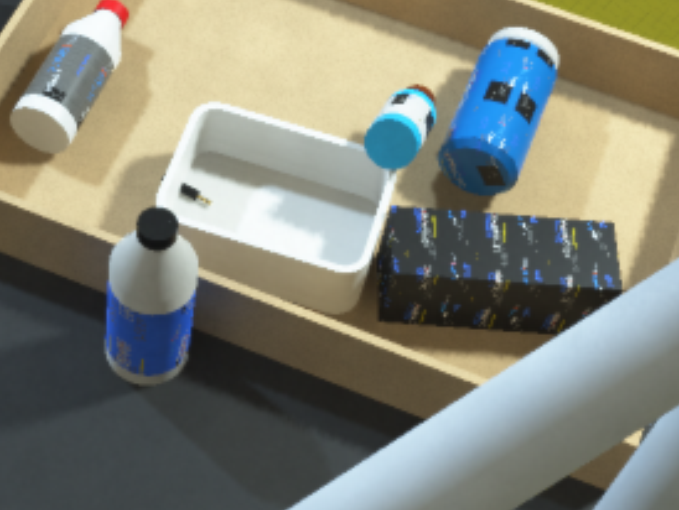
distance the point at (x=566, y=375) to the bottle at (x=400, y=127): 0.6 m
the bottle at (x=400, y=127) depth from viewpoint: 1.3 m
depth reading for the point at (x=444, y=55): 1.5 m
